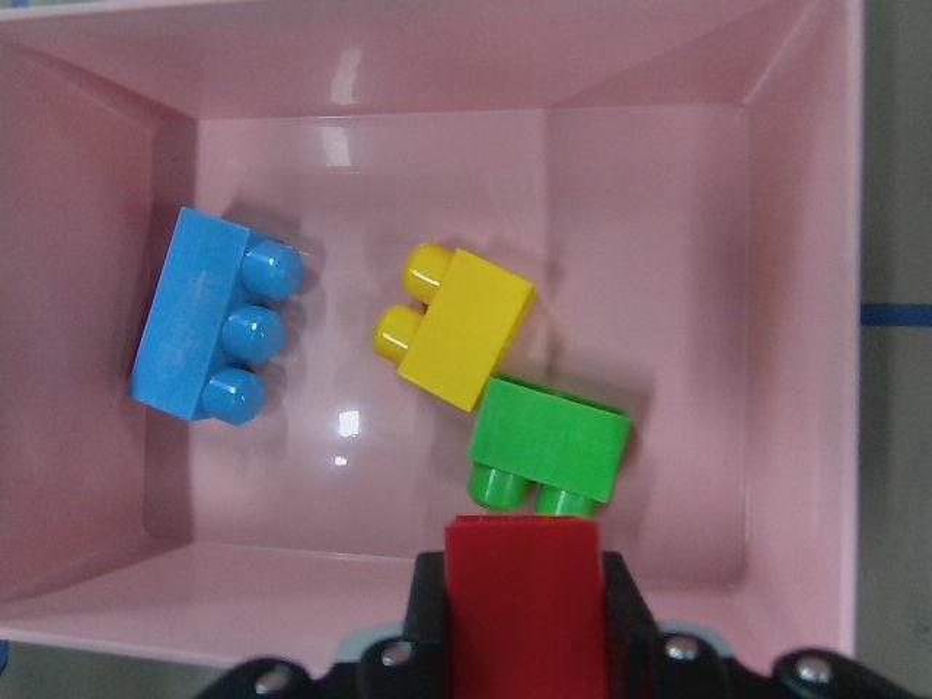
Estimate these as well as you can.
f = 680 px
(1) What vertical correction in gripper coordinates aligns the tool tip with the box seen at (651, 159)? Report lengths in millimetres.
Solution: Go 130 mm up.
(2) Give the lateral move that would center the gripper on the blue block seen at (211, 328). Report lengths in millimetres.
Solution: Something like 132 mm left.
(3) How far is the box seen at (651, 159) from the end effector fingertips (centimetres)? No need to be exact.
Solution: Distance is 23 cm.
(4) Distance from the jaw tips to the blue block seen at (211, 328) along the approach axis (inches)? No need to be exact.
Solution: 6 in.
